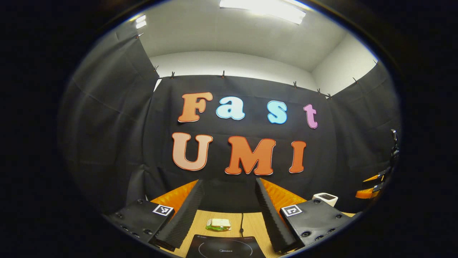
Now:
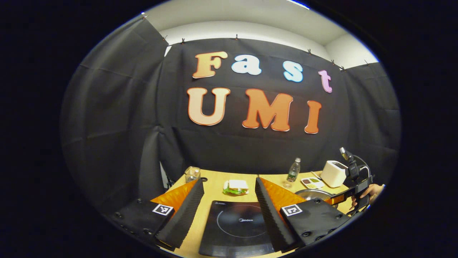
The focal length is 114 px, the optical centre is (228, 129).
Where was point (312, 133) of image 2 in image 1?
[297, 172]
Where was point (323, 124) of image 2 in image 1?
[309, 161]
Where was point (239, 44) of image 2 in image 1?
[225, 83]
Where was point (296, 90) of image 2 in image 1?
[279, 133]
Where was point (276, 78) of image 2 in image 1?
[259, 122]
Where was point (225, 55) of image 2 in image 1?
[210, 97]
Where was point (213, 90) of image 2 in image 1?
[196, 137]
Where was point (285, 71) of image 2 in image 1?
[269, 112]
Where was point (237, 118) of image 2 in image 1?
[220, 165]
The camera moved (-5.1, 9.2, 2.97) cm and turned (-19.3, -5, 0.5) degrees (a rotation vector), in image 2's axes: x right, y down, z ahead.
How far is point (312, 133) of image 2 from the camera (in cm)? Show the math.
In image 1: (297, 172)
Lens distortion: too large to triangulate
Estimated depth ≈ 71.9 cm
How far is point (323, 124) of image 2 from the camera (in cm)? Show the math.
In image 1: (309, 161)
Lens distortion: too large to triangulate
Estimated depth ≈ 68.9 cm
